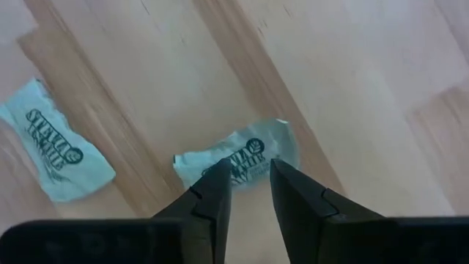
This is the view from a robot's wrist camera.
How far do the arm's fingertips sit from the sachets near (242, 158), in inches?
around 0.3 in
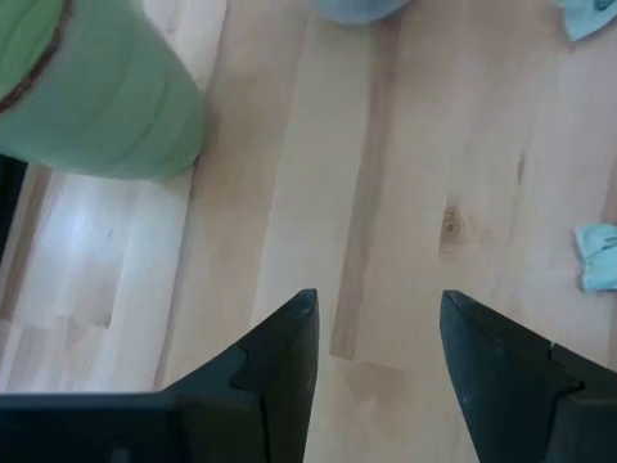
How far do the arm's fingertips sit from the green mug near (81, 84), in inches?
around 5.3 in
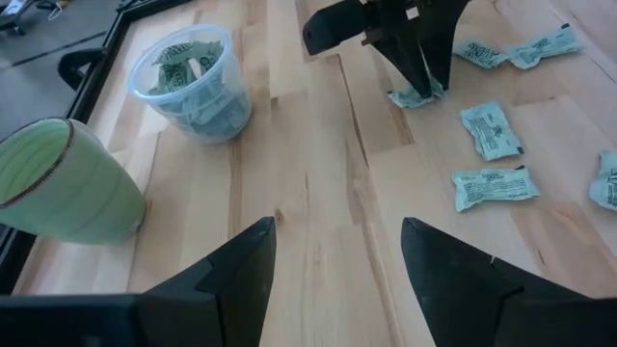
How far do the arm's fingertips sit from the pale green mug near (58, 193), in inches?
around 8.8 in
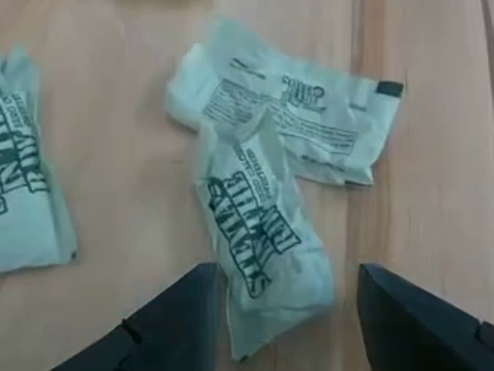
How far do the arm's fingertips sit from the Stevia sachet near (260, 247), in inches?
around 0.5 in
